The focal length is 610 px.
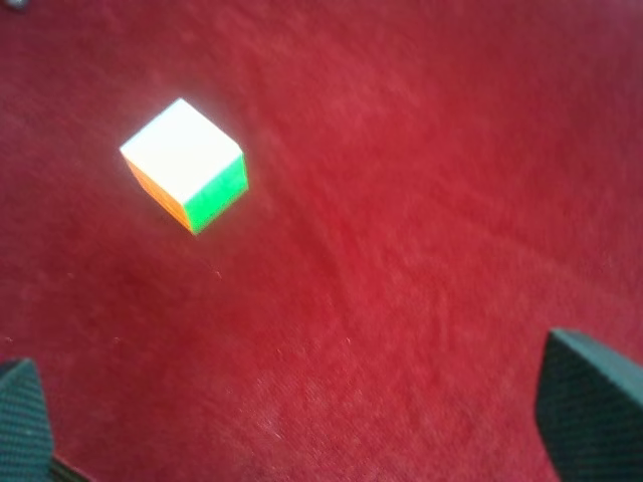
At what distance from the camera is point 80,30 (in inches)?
19.72

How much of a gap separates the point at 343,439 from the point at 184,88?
0.291 m

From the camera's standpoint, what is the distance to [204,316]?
0.420m

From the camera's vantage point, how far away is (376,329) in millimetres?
423

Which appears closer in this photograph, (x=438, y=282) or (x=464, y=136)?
(x=438, y=282)

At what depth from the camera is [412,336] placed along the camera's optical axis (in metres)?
0.422

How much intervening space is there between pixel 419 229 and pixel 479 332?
8.6cm

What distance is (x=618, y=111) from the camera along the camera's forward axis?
49.9 cm

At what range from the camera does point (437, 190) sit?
465mm

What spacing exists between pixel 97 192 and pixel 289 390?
20.0 cm

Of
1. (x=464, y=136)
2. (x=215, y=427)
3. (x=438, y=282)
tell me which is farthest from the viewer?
(x=464, y=136)

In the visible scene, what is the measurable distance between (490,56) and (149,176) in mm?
297

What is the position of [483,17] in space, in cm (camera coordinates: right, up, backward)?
(13.2, 20.1, -52.8)

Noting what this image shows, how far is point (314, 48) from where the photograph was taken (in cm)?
50.7

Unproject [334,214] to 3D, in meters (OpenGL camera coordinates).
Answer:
(0.005, 0.029, -0.453)

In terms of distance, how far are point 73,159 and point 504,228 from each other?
1.056 ft

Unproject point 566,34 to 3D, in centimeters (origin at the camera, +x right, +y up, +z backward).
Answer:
(20.1, 18.5, -52.6)

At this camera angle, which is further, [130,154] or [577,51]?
[577,51]

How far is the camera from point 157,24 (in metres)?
0.507

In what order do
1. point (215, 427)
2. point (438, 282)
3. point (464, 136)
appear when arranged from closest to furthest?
point (215, 427) < point (438, 282) < point (464, 136)

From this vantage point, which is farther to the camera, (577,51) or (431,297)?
(577,51)

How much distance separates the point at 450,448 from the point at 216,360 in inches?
6.36

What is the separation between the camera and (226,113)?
480 millimetres
